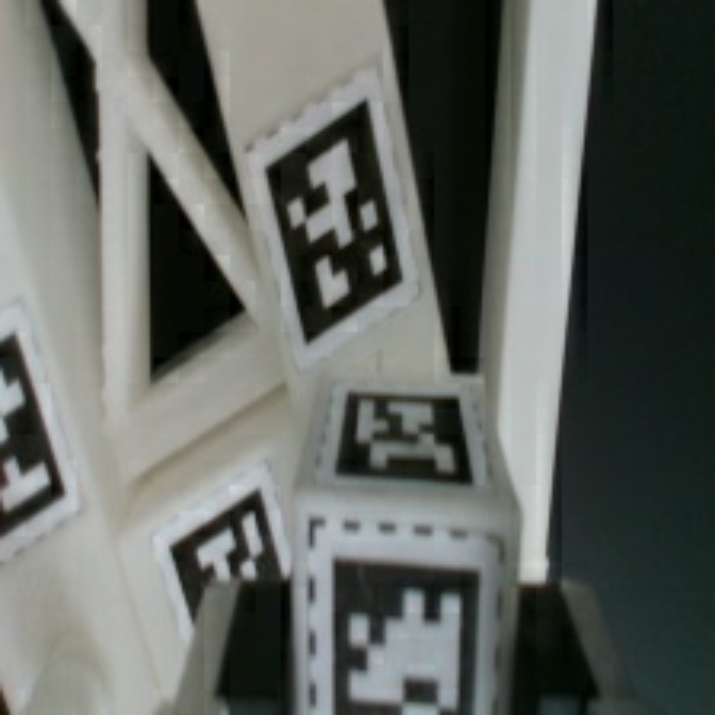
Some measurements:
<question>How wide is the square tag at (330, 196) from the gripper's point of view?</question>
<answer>2.6 centimeters</answer>
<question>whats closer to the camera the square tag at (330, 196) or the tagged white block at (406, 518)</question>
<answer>the tagged white block</answer>
